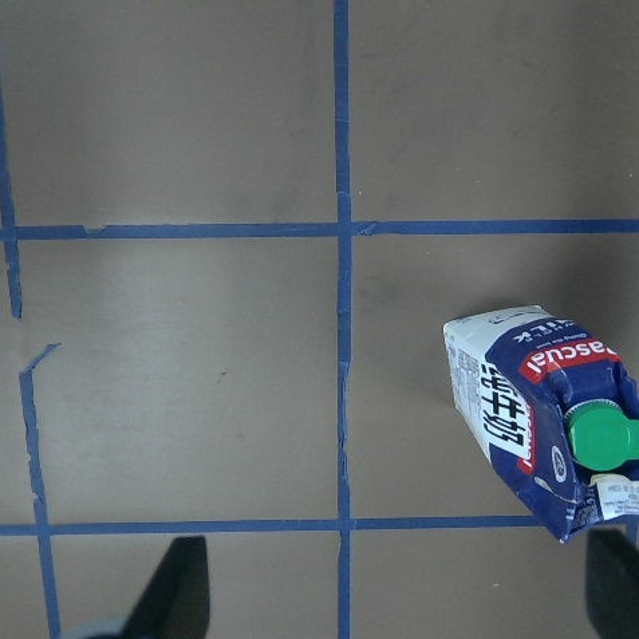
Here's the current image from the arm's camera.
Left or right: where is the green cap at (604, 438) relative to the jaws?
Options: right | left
right
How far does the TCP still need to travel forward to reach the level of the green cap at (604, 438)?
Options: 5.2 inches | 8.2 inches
5.2 inches
